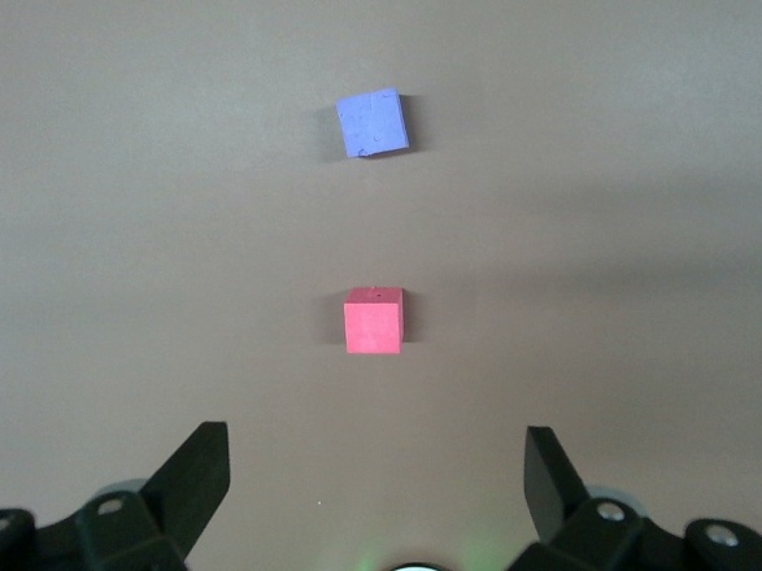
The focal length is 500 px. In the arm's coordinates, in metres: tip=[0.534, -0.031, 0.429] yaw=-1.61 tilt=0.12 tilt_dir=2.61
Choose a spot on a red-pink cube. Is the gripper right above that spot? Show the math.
Red-pink cube: pixel (374, 325)
Going straight down, the gripper lands at: (420, 248)
Error right in the picture ≈ -0.051 m
Error up in the picture ≈ -0.077 m
Picture right, in the arm's axes = (cos(yaw), sin(yaw)) = (cos(-1.61), sin(-1.61)) = (-0.039, -0.999)
Picture up, in the arm's axes = (-sin(yaw), cos(yaw)) = (0.999, -0.039)
Move = error right · picture right + error up · picture up = -0.051 · (-0.039, -0.999) + (-0.077) · (0.999, -0.039) = (-0.075, 0.054) m
Goal = tip + move = (0.534, -0.031) + (-0.075, 0.054) = (0.459, 0.023) m
Distance to move = √((-0.075)² + 0.054²) = 0.092 m
Lined up (within 0.02 m)? 0.092 ≥ 0.02, so no
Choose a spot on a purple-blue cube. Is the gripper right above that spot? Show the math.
Purple-blue cube: pixel (371, 117)
Going straight down, the gripper lands at: (420, 248)
Error right in the picture ≈ -0.046 m
Error up in the picture ≈ 0.143 m
Picture right, in the arm's axes = (cos(yaw), sin(yaw)) = (cos(-1.61), sin(-1.61)) = (-0.039, -0.999)
Picture up, in the arm's axes = (-sin(yaw), cos(yaw)) = (0.999, -0.039)
Move = error right · picture right + error up · picture up = -0.046 · (-0.039, -0.999) + 0.143 · (0.999, -0.039) = (0.145, 0.040) m
Goal = tip + move = (0.534, -0.031) + (0.145, 0.040) = (0.679, 0.009) m
Distance to move = √(0.145² + 0.040²) = 0.150 m
Lined up (within 0.02 m)? 0.150 ≥ 0.02, so no
